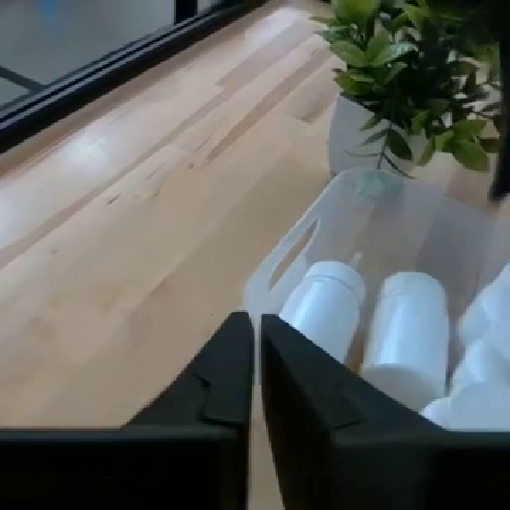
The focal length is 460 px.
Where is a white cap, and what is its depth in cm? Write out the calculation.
Position in the image: (333, 269)
Edges: (312, 266), (364, 288)
Size in pixels = √((364 − 312)² + (288 − 266)²) = 56 px
Actual size ≈ 3.2 cm
Depth = focal length × actual size ÷ size in pixels = 460 × 3.2 ÷ 56 = 26.3 cm
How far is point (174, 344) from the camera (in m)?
0.267
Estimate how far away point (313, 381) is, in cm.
7.2
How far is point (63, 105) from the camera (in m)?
0.415
